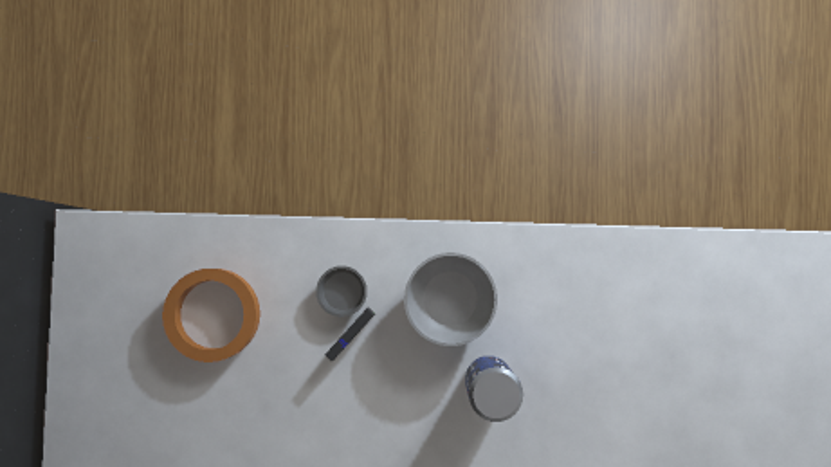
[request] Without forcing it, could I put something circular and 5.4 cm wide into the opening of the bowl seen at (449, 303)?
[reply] Yes
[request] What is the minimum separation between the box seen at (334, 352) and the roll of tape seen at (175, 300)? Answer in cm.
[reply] 8.3 cm
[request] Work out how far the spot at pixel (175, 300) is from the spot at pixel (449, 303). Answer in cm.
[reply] 30.2 cm
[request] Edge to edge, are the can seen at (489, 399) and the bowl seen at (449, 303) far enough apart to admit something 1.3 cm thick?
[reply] Yes
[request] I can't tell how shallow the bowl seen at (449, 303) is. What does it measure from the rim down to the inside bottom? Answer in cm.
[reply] 3.5 cm
